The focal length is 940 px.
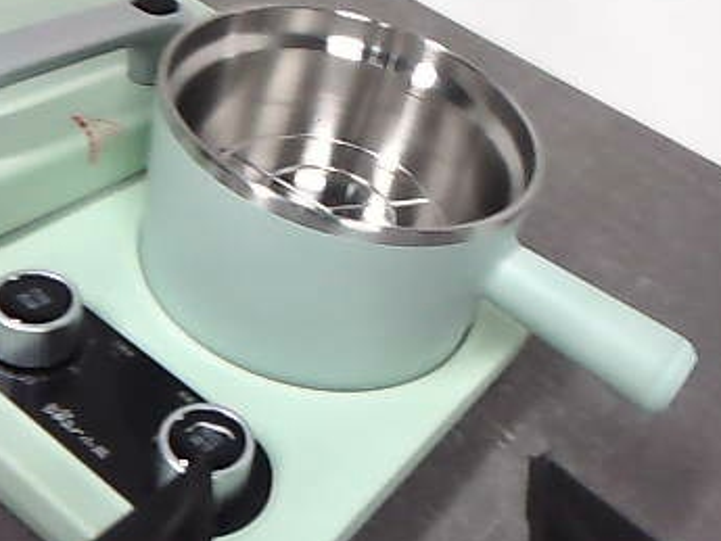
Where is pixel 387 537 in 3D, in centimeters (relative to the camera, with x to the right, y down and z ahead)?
(1.1, 11.2, 39.6)

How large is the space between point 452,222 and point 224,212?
132 mm

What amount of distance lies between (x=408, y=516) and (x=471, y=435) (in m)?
0.061

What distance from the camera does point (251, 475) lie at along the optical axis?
1.089 feet

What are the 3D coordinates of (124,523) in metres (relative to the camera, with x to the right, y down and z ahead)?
(-0.026, 0.028, 0.103)

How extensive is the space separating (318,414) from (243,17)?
0.165 meters

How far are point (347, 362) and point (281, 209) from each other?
75 millimetres

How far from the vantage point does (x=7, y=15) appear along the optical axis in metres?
0.450

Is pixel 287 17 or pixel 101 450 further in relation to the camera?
pixel 287 17

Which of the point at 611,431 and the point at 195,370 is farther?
the point at 611,431

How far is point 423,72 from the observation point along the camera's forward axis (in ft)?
1.366

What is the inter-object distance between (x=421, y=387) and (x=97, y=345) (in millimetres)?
130

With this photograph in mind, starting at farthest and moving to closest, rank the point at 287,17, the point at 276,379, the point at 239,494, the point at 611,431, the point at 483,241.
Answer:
the point at 611,431, the point at 287,17, the point at 276,379, the point at 483,241, the point at 239,494

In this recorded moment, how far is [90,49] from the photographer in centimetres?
38.4

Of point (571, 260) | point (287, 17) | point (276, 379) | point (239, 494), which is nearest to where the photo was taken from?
point (239, 494)

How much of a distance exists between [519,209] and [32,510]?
202mm

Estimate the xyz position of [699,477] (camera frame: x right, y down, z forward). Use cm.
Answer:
(16.8, 10.3, 47.0)

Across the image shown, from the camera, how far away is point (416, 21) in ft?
2.542

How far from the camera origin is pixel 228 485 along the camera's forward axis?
1.029 feet

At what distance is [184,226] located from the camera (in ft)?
1.154

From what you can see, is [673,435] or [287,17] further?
[673,435]

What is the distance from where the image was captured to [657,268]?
597 millimetres

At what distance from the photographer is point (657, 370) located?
1.124 ft
